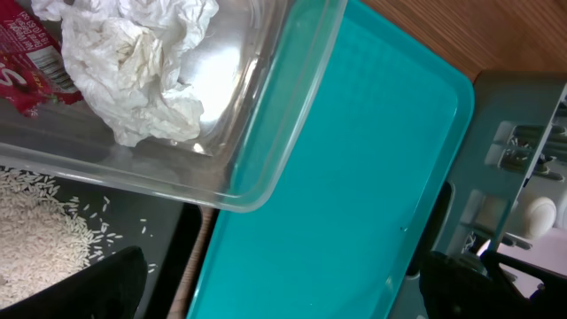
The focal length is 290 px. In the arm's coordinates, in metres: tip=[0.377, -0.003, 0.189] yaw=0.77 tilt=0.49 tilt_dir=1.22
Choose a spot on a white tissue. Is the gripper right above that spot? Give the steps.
White tissue: pixel (128, 36)
Where the gripper would land: (193, 148)
Offset right in the image: about -0.041 m
Offset up in the image: about 0.086 m
Image right, in the arm's axes = (cos(yaw), sin(yaw)) = (cos(0.77), sin(0.77)) = (0.718, 0.696)
Image up, in the arm's axes = (-sin(yaw), cos(yaw)) = (-0.696, 0.718)
Move = offset right * image right + offset up * image up = -0.041 * (0.718, 0.696) + 0.086 * (-0.696, 0.718) = (-0.089, 0.033) m
Goal = tip + move = (0.377, -0.003) + (-0.089, 0.033) = (0.288, 0.030) m
Distance to move = sqrt((-0.089)^2 + 0.033^2) = 0.095 m
Lined up (within 0.02 m)? 0.095 >= 0.02, so no
